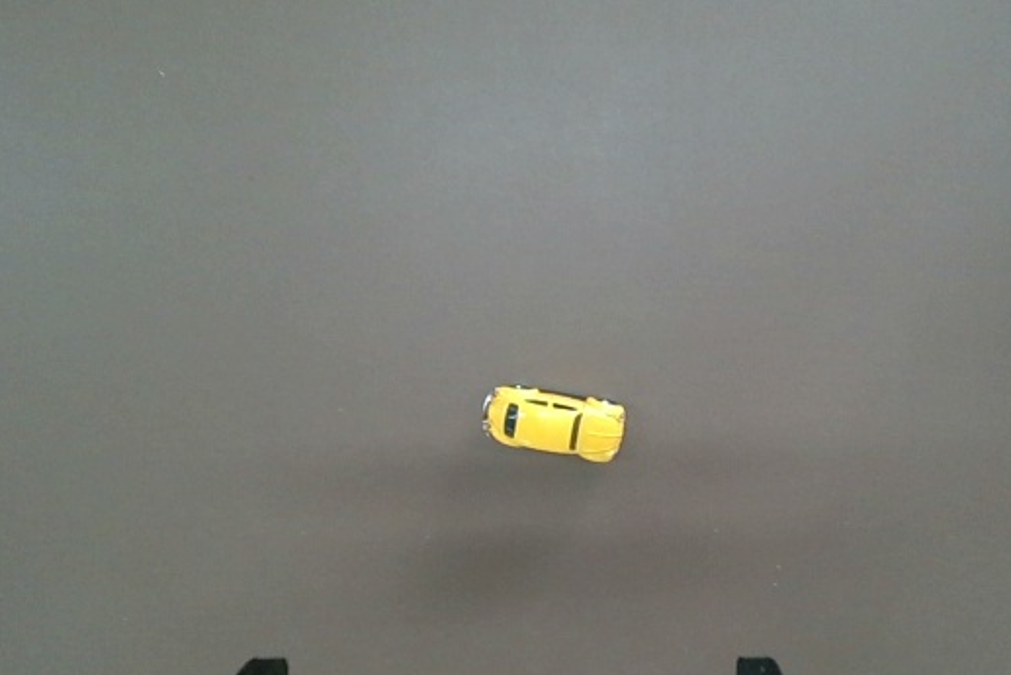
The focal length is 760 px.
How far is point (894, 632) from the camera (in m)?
0.63
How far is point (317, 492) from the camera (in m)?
0.62
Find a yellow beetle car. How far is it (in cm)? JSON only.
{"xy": [528, 417], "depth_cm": 57.4}
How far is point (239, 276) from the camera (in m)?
0.59
